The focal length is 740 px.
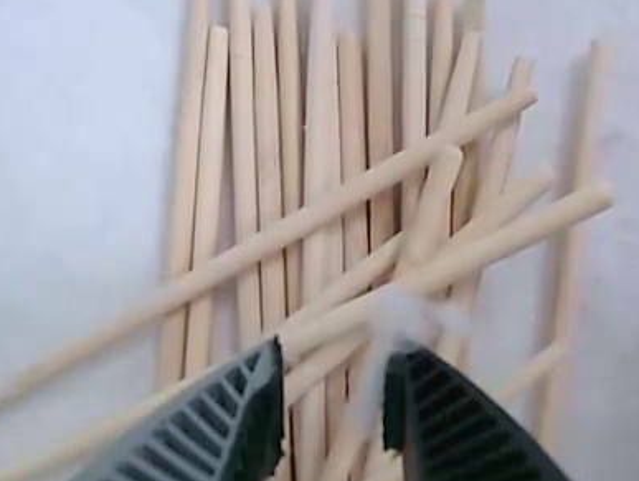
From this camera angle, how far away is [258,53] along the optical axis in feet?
0.561

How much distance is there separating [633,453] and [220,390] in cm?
10.2

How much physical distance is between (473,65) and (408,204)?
34 millimetres

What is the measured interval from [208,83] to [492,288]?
8.0cm

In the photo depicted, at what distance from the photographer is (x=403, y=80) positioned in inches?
6.54

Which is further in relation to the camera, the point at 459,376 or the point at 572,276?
the point at 572,276

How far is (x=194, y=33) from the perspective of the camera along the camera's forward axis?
0.173 m

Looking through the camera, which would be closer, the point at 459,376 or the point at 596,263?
the point at 459,376

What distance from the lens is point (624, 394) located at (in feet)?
0.555

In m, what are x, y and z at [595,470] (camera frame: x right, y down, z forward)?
(0.062, 0.052, 0.169)

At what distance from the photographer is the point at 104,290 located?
17.6cm

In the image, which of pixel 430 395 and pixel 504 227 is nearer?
pixel 430 395

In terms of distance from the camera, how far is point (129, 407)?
17.5 centimetres

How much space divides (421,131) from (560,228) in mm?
37

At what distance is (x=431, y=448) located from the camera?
10.3 centimetres

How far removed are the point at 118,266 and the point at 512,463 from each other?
109mm

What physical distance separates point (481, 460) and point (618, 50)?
0.112m

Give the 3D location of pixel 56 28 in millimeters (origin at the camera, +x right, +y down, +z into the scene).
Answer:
(-62, -50, 178)

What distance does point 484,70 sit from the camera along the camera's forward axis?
0.560ft

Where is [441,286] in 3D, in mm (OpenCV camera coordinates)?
(26, 10, 159)

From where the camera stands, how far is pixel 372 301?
6.25 inches
